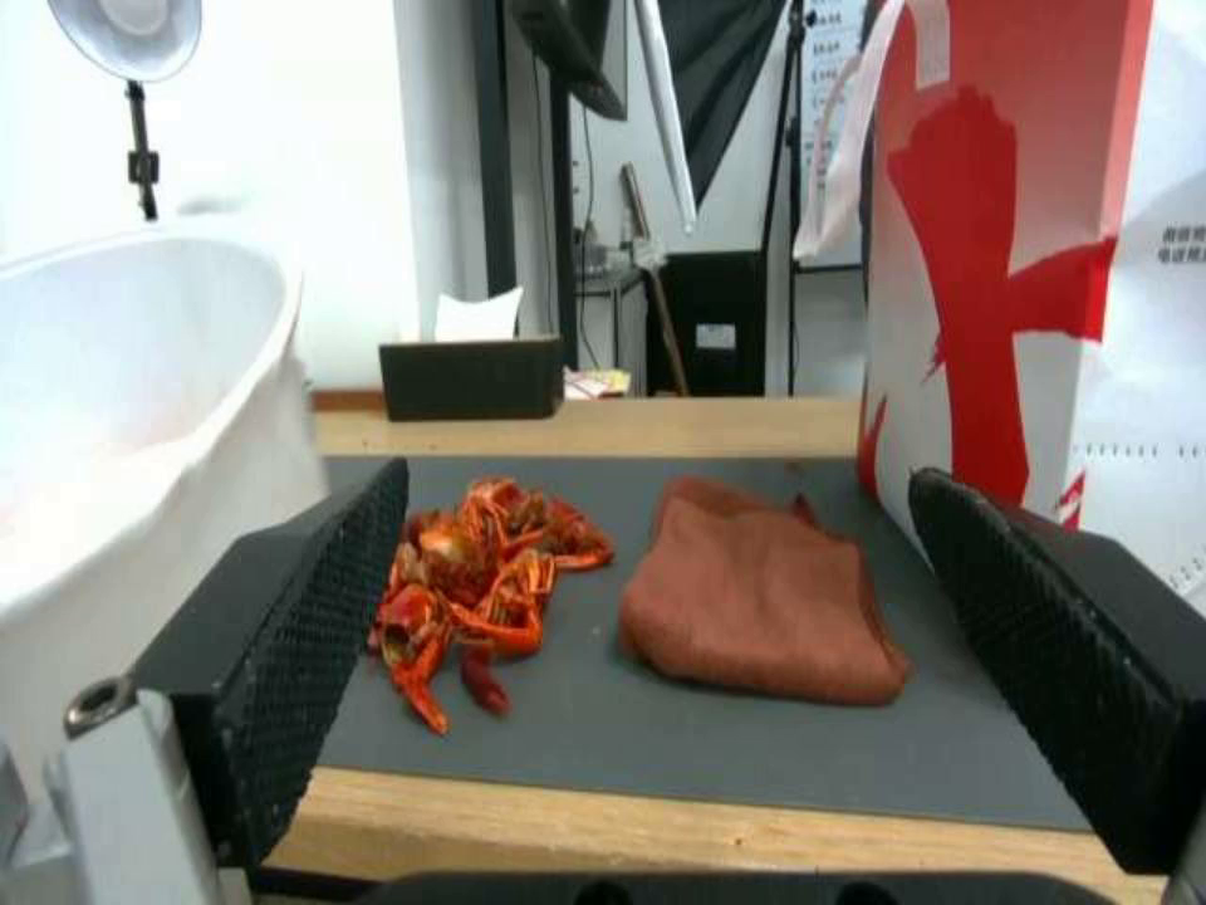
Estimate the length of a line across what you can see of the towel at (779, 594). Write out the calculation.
True size ≈ 14.0 cm
Edges: (635, 570), (880, 611)
Size in the image = √((880 - 635)² + (611 - 570)²) = 248 px
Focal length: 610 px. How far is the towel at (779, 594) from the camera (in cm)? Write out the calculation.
Depth = focal length · true size / size in the image = 610 · 14.0 / 248 = 34.4 cm
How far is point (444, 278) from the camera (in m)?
0.988
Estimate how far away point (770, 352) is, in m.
2.811
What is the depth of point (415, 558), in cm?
39.4
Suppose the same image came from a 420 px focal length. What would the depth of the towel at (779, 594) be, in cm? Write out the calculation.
Depth = focal length · true size / size in the image = 420 · 14.0 / 248 = 23.7 cm
